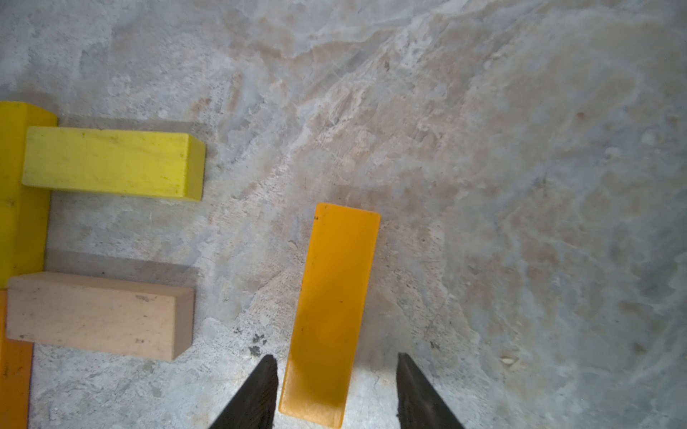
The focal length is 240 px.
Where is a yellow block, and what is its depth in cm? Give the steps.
Position in the image: (344, 228)
Edges: (297, 309), (361, 321)
Span in pixels = sqrt((361 - 297)**2 + (321 - 309)**2) = 65 px
Actual span ~ 2.8 cm
Distance from the camera = focal length * actual span / span in pixels = 240 * 2.8 / 65 = 10.3 cm
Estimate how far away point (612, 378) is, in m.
0.110
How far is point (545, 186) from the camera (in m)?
0.115
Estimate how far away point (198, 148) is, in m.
0.124
